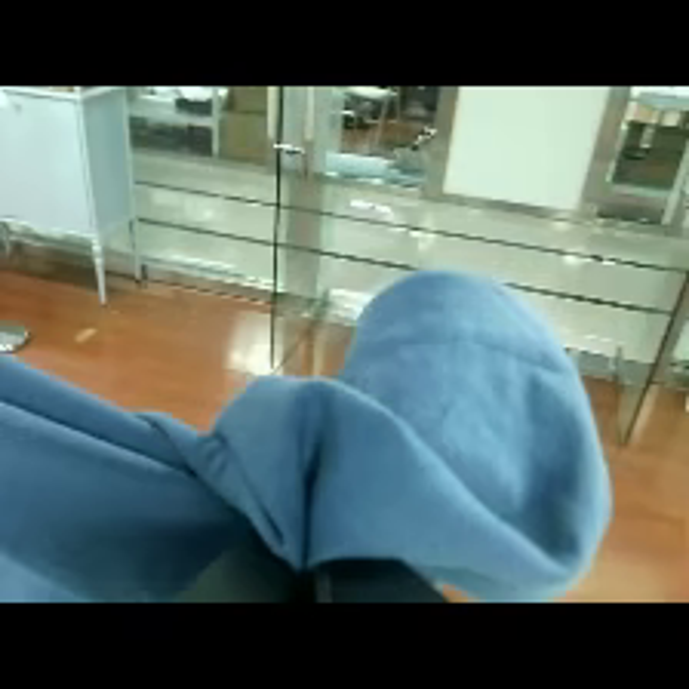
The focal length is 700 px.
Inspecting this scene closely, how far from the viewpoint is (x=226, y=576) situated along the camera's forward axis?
142mm
